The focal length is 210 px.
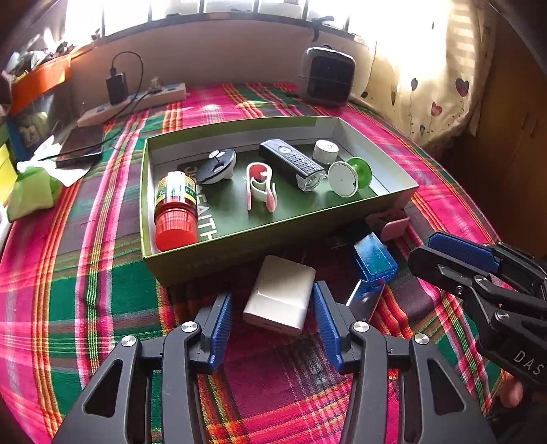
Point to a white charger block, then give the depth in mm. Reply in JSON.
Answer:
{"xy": [279, 295], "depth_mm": 109}

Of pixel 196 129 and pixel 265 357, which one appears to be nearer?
pixel 265 357

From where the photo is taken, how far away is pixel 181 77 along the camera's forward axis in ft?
1.30

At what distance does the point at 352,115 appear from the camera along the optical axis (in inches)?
14.86

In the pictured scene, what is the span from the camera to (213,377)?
0.09 metres

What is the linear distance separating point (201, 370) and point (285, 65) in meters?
0.65

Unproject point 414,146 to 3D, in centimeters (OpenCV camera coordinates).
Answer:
(29.5, -17.9, 34.2)

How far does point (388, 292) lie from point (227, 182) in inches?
6.39

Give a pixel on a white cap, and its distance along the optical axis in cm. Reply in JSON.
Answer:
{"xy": [326, 150], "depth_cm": 20.8}

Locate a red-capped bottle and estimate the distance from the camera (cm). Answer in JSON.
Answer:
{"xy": [176, 212], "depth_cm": 11.8}

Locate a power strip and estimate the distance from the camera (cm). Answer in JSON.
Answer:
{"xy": [133, 102], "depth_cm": 28.9}

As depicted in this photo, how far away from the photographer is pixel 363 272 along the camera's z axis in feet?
0.40

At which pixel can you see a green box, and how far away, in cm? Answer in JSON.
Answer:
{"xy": [239, 252], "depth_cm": 12.2}

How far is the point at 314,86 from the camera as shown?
346 mm

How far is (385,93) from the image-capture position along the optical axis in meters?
0.49

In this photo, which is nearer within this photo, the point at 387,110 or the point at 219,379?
the point at 219,379

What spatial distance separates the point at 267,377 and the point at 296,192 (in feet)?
0.48

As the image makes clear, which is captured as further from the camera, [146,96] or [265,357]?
[146,96]

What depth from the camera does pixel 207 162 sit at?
17.2cm

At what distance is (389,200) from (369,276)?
0.262 ft

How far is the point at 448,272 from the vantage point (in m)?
0.09

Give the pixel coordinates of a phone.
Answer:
(80,145)

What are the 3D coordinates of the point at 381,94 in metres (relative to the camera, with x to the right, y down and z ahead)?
(0.346, -0.438, 0.499)
